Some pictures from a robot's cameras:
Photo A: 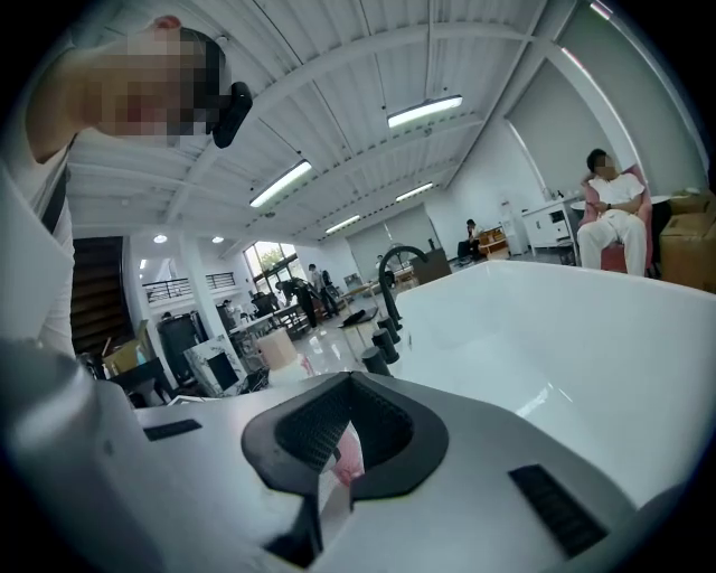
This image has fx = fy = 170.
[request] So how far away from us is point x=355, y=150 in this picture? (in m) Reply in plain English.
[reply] In camera coordinates, point x=355, y=150 has a depth of 2.5 metres.
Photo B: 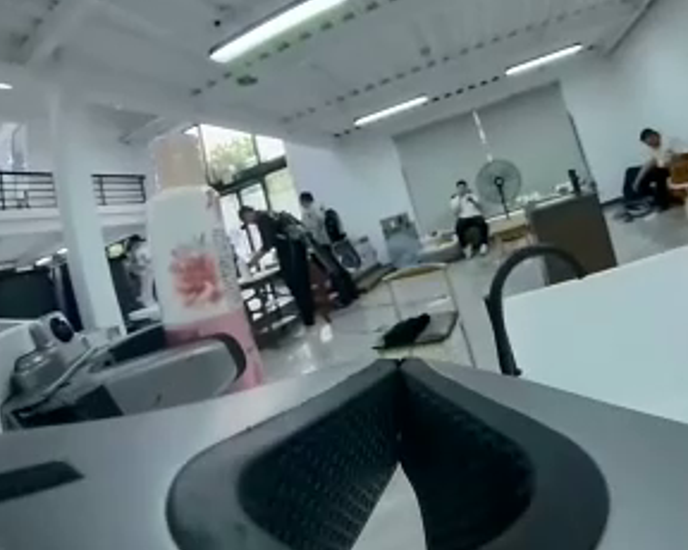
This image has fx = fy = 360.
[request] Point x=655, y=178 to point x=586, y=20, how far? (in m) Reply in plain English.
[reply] The vector from point x=655, y=178 to point x=586, y=20 has a length of 2.4 metres.
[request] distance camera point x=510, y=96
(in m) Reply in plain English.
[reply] The range from the camera to point x=510, y=96 is 4.2 metres.
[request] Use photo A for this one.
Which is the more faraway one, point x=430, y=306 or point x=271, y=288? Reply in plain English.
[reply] Of point x=430, y=306 and point x=271, y=288, the one with the larger depth is point x=271, y=288.
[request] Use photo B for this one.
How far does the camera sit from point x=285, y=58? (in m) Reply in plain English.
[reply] Seen from the camera, point x=285, y=58 lies at a depth of 3.1 metres.
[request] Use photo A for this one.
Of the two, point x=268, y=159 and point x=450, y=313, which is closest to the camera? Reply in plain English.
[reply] Between point x=268, y=159 and point x=450, y=313, the lens is nearest to point x=450, y=313.
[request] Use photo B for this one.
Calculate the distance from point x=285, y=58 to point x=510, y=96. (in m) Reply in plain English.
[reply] The vector from point x=285, y=58 to point x=510, y=96 has a length of 3.1 metres.
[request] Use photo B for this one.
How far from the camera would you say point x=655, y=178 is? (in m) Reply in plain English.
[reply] From the lens, point x=655, y=178 is about 3.6 metres away.
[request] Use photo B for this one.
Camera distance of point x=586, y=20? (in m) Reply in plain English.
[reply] The camera sees point x=586, y=20 at a depth of 3.2 metres.
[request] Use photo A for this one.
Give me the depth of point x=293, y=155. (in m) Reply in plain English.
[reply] In camera coordinates, point x=293, y=155 has a depth of 2.1 metres.
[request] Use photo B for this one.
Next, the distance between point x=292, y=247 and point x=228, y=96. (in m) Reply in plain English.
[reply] Point x=292, y=247 and point x=228, y=96 sit about 1.9 metres from each other.
